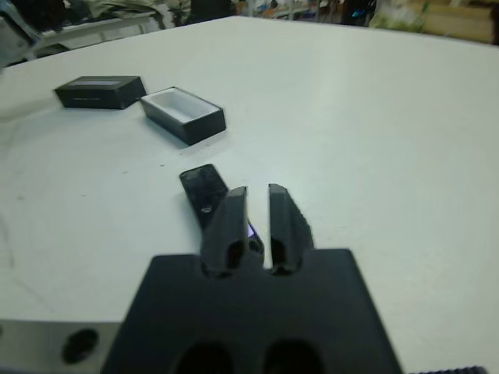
(1) Could you tell me how long the box near 97,93 is in the real world in cm?
Solution: 12.8
(2) Say the depth of the box near 97,93. Measure in cm.
Solution: 30.6
